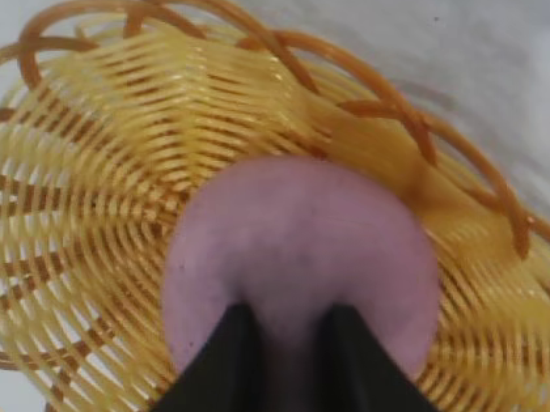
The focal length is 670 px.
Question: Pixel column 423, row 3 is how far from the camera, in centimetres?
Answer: 16.3

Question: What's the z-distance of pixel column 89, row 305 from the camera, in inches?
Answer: 6.8

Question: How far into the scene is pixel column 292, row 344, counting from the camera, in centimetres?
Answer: 11.7

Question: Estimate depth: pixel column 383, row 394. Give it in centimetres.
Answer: 9.0

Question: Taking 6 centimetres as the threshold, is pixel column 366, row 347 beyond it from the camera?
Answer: yep

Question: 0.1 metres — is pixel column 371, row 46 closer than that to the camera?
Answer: nope

